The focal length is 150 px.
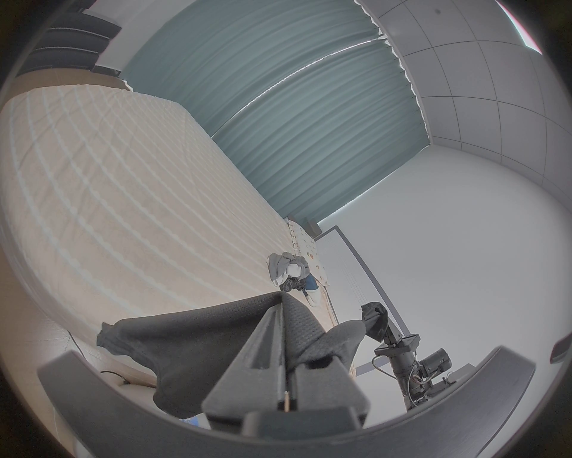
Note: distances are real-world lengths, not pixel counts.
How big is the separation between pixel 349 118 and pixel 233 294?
2023 mm

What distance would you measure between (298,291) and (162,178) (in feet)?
2.899

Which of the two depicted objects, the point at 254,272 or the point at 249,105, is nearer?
the point at 254,272

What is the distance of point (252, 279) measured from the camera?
1.950 ft

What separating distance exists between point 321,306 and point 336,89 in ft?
7.074

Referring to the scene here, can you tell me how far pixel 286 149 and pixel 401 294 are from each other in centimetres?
176.1

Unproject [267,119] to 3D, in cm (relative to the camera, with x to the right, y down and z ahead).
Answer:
(-19.0, -116.4, 143.1)

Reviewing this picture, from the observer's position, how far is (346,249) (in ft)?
5.005

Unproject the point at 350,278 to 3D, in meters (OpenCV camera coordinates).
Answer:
(0.578, 0.442, 1.275)

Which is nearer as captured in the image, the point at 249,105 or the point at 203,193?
the point at 203,193

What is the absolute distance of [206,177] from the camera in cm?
73.5

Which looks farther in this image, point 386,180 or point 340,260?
point 386,180

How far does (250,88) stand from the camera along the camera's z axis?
4.024 ft

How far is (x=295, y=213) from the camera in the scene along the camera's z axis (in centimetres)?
207.7

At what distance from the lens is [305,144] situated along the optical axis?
161.7 cm

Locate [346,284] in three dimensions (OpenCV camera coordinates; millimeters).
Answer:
(541, 488, 1261)

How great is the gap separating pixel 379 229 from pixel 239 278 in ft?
4.837

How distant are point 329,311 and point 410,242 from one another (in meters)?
0.927

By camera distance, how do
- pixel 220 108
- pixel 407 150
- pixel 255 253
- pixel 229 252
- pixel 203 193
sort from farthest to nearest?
pixel 407 150 → pixel 220 108 → pixel 255 253 → pixel 203 193 → pixel 229 252

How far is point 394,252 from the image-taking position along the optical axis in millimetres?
1179

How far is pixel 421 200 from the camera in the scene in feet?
4.253

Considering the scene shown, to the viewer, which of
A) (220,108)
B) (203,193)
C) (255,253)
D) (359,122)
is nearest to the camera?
(203,193)

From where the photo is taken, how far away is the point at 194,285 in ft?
1.164
